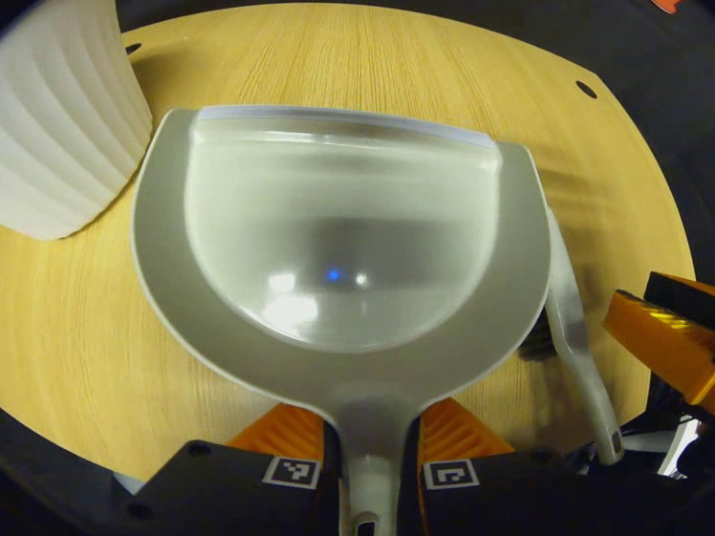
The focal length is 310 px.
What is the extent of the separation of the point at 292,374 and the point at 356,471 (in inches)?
1.99

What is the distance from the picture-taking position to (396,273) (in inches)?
5.78

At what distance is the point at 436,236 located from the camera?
0.497 feet

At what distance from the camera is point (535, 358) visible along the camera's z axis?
0.546 feet

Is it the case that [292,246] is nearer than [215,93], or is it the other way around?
[292,246]

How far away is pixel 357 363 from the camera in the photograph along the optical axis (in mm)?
128

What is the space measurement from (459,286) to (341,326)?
0.063 meters

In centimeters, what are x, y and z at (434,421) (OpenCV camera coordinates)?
(2.7, 6.3, 9.5)

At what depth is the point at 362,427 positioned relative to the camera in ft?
0.309

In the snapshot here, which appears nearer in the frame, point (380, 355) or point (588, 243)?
point (380, 355)

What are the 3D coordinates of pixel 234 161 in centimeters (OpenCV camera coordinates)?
(-6.3, -6.0, 13.8)

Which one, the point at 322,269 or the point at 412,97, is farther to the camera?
the point at 412,97

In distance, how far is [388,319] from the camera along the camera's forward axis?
14.3cm

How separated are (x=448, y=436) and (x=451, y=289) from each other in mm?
84

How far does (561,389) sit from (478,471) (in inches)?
6.18

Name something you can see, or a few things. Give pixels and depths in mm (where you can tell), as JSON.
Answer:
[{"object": "broom", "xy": [574, 329]}, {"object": "white dustpan", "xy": [339, 233], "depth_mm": 145}, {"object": "white ribbed garbage bin", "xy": [43, 128]}, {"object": "wooden table", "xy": [72, 347]}]

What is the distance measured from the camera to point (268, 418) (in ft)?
0.314

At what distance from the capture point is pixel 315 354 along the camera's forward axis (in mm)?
131
